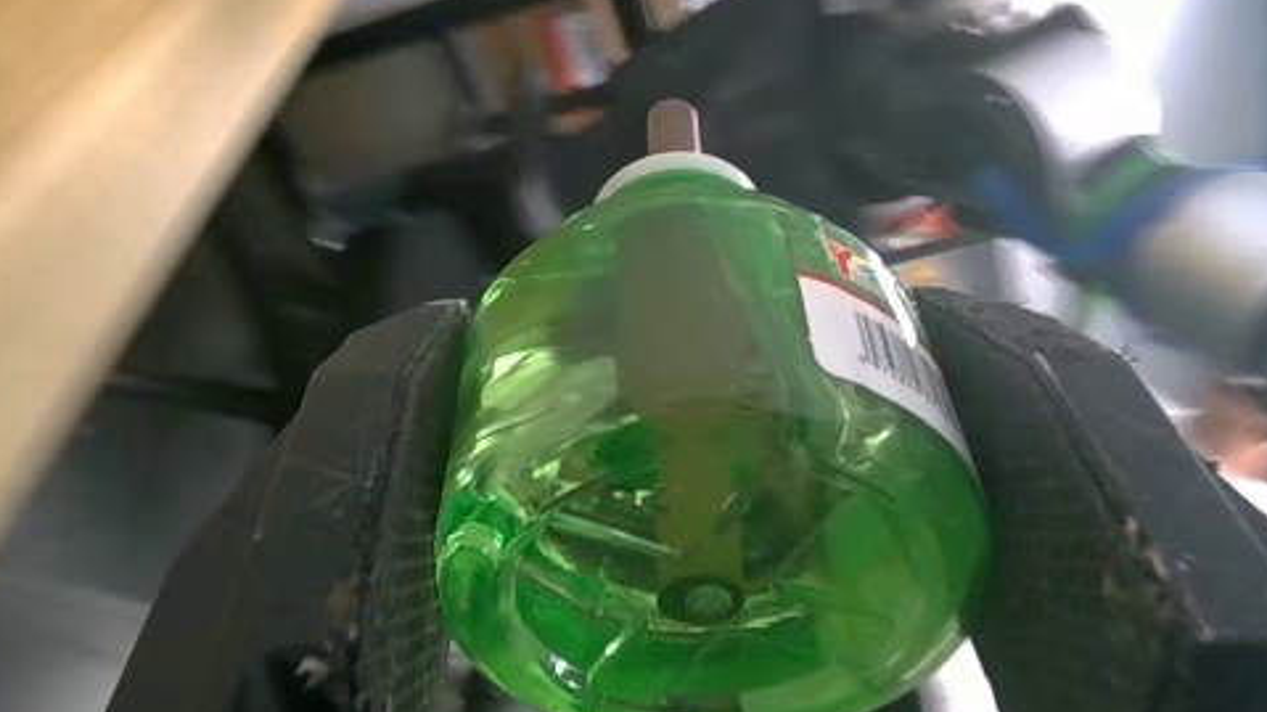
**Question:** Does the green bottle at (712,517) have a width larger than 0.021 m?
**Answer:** Yes.

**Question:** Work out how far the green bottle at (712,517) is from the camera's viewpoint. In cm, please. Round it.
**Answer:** It's roughly 7 cm from the lens.

